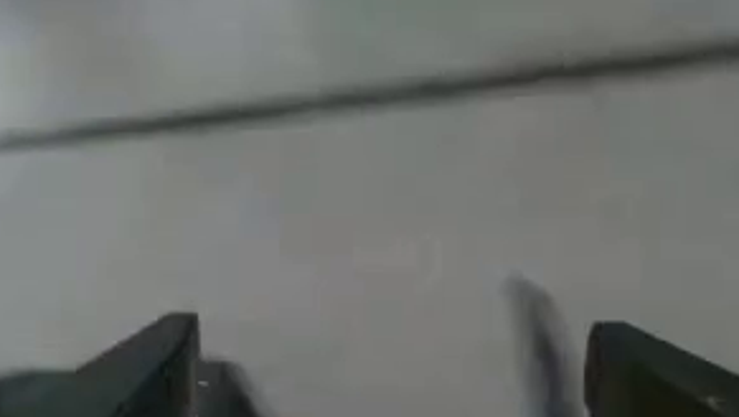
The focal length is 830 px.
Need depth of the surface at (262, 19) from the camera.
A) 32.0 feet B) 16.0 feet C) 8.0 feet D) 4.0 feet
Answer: C
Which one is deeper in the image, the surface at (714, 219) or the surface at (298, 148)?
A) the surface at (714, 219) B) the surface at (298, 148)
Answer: B
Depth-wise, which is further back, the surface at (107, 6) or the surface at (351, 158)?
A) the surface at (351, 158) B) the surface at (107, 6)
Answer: B
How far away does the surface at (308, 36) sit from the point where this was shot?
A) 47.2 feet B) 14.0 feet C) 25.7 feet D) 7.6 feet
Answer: D
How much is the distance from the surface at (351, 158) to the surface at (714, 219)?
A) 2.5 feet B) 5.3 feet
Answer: A
